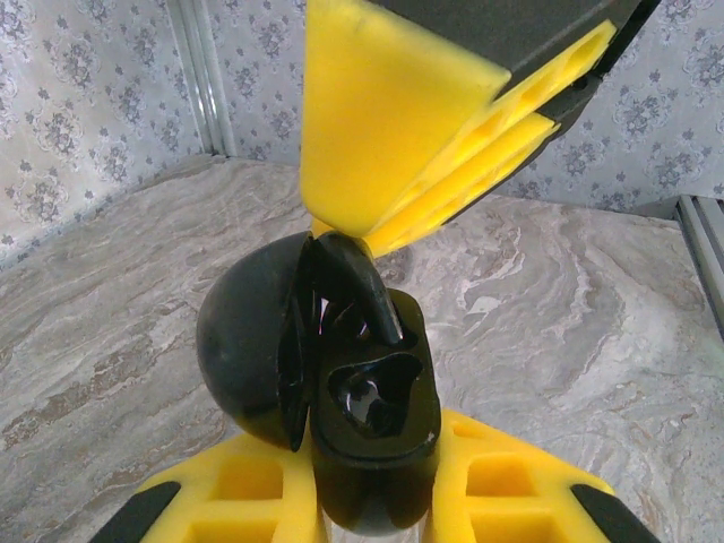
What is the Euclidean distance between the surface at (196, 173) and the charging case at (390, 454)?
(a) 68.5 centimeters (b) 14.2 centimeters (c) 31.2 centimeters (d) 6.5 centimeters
a
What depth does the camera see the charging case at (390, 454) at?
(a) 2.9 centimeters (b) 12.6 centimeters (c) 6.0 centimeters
c
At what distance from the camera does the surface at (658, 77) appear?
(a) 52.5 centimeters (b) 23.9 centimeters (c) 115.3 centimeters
a
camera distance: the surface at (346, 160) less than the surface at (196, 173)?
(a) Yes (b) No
a
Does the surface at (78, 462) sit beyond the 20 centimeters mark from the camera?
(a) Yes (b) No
a
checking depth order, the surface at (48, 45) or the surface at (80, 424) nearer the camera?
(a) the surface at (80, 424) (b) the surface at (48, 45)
a
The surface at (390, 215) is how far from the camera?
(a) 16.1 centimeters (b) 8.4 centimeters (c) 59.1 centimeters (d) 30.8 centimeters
b
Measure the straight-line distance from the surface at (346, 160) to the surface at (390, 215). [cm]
1.4 centimeters.
